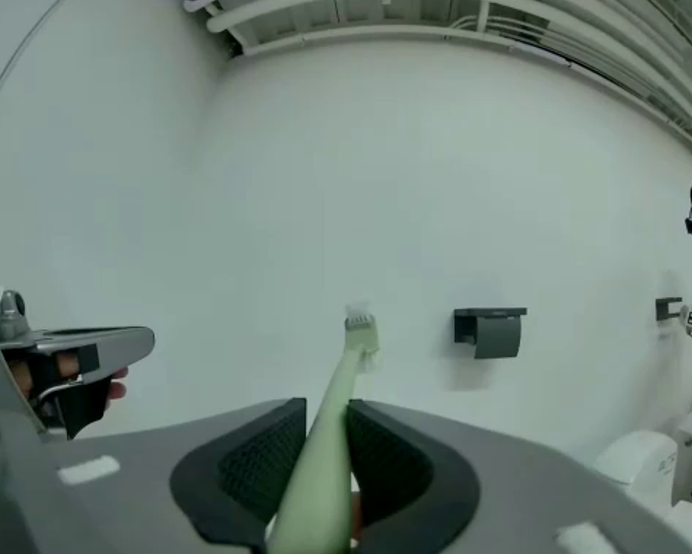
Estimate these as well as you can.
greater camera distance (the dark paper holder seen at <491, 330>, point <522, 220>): Point <522, 220>
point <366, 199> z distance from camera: 71.2 cm
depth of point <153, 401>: 58.5 cm
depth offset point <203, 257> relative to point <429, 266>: 9.7 cm
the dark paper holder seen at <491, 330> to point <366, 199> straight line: 53.3 cm
